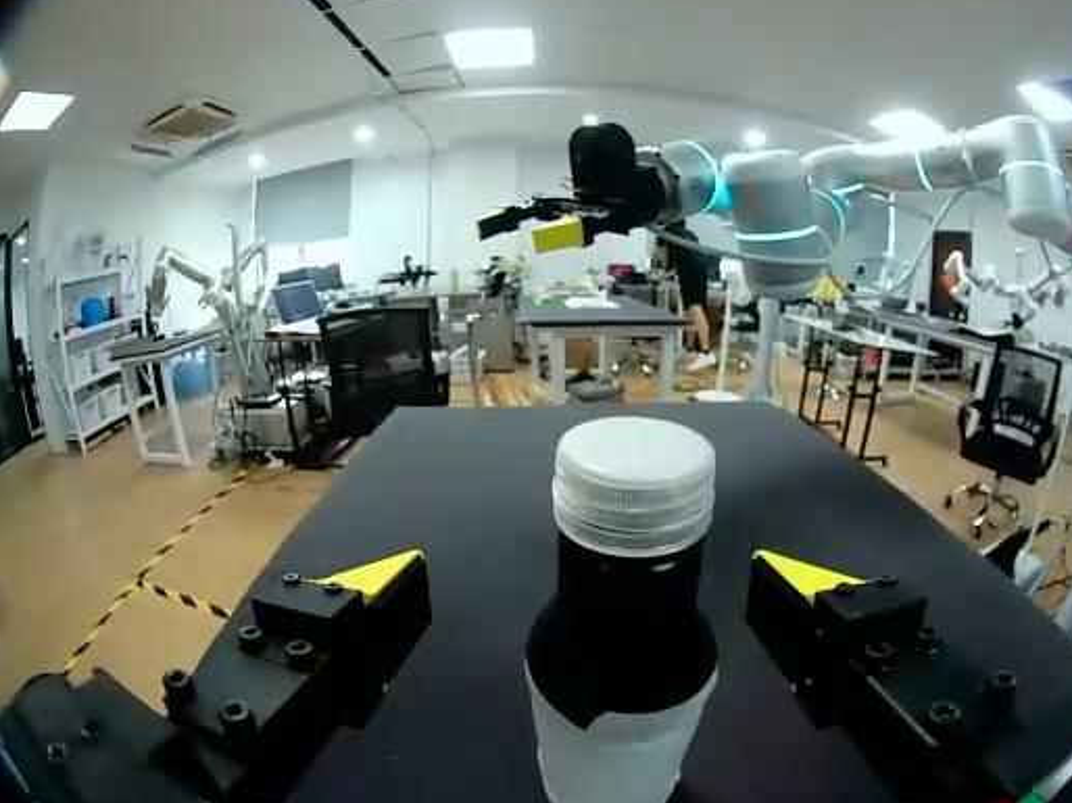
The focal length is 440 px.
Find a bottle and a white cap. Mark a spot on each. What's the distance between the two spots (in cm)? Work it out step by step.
Bottle: at (622, 691), depth ~ 10.0 cm
White cap: at (632, 480), depth ~ 9.7 cm
Difference across the image ~ 6.2 cm
Depth difference = 10.0 - 9.7 = 0.3 cm
Distance = sqrt(difference across the image**2 + depth difference**2) = sqrt(6.2**2 + 0.3**2) = 6.2 cm
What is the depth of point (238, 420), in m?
2.235
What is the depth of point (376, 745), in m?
0.167
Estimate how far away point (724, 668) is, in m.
0.238
